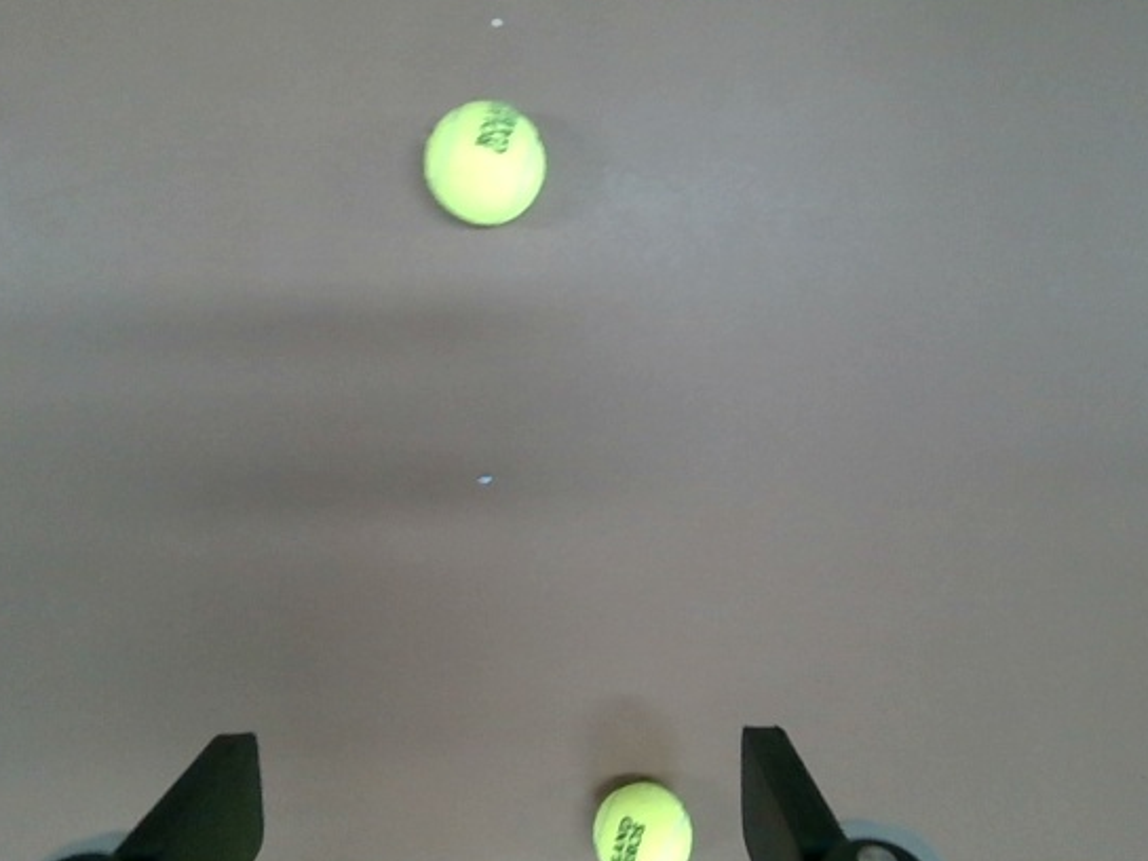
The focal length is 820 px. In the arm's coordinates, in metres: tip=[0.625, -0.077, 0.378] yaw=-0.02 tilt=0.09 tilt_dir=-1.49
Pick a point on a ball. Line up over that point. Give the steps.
Ball: pixel (482, 155)
Going straight down, the gripper lands at: (527, 416)
Offset right in the picture: about -0.021 m
Offset up in the picture: about 0.157 m
Picture right, in the arm's axes = (cos(yaw), sin(yaw)) = (cos(-0.02), sin(-0.02)) = (1.000, -0.020)
Picture up, in the arm's axes = (-sin(yaw), cos(yaw)) = (0.020, 1.000)
Move = offset right * picture right + offset up * picture up = -0.021 * (1.000, -0.020) + 0.157 * (0.020, 1.000) = (-0.018, 0.157) m
New position = tip + move = (0.625, -0.077) + (-0.018, 0.157) = (0.607, 0.080) m
Distance to move = sqrt((-0.018)^2 + 0.157^2) = 0.158 m
Lined up already (within 0.02 m)? 0.158 >= 0.02, so no
